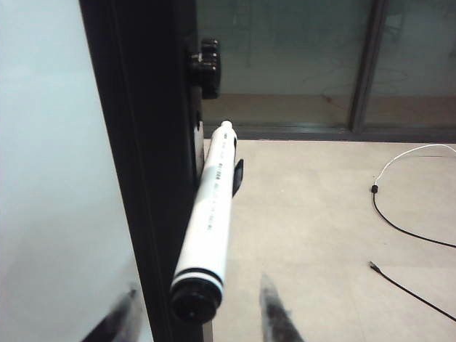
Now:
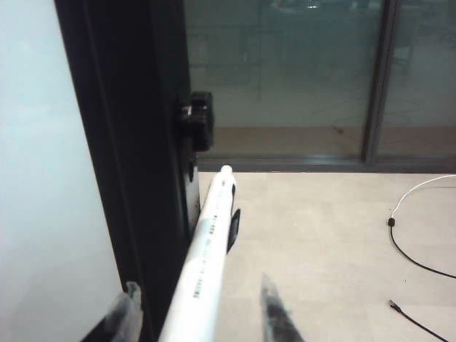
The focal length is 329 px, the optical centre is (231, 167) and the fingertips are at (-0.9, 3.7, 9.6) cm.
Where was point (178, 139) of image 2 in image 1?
[188, 87]
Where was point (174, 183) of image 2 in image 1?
[185, 130]
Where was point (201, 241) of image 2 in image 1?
[209, 184]
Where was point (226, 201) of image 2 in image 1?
[230, 152]
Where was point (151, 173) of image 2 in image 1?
[163, 119]
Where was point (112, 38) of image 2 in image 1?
out of view
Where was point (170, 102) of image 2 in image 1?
[182, 49]
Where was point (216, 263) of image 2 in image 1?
[224, 204]
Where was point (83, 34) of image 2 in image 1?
out of view
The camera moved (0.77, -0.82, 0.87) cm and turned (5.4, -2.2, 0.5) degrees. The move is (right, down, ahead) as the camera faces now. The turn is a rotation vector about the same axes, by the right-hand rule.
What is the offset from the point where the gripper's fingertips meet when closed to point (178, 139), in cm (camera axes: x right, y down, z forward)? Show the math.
Match in image 1: (188, 87)
Lens distortion: small
With the camera's turn undone = (188, 87) rotated by (-5.4, 2.2, -0.5) degrees = (201, 120)
Disparity in x = 201 − 178 = 23 px
Pixels from centre = 201 − 231 = -30 px
Depth = (focal length × move right − pixels from centre × move ahead) ÷ disparity = (329 × 0.77 − (-30) × 0.87) ÷ 23 = (253.33 − (-26.1)) ÷ 23 = 279.43 ÷ 23 = 12.1 cm
Right of the camera = (x − centre x) × depth ÷ focal length = (178 − 231) × 12.1 ÷ 329 = -1.9 cm
Down from the camera = (y − centre y) × depth ÷ focal length = (139 − 167) × 12.1 ÷ 329 = -1.0 cm
Offset = (right, down, depth) − fingertips = (-1.9, -1.0, 12.1) − (-0.9, 3.7, 9.6) = (-1.0, -4.7, 2.5) cm
If I closed now, would that point be between the fingertips? no
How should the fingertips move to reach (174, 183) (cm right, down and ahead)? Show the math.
Match in image 1: (185, 130)
Lens distortion: small
With the camera's turn undone = (185, 130) rotated by (-5.4, 2.2, -0.5) degrees = (198, 162)
Disparity in x = 198 − 174 = 24 px
Pixels from centre = 198 − 231 = -33 px
Depth = (focal length × move right − pixels from centre × move ahead) ÷ disparity = (329 × 0.77 − (-33) × 0.87) ÷ 24 = (253.33 − (-28.71)) ÷ 24 = 282.04 ÷ 24 = 11.8 cm
Right of the camera = (x − centre x) × depth ÷ focal length = (174 − 231) × 11.8 ÷ 329 = -2.0 cm
Down from the camera = (y − centre y) × depth ÷ focal length = (183 − 167) × 11.8 ÷ 329 = 0.6 cm
Offset = (right, down, depth) − fingertips = (-2.0, 0.6, 11.8) − (-0.9, 3.7, 9.6) = (-1.1, -3.1, 2.2) cm
If I closed now, would that point be between the fingertips? no
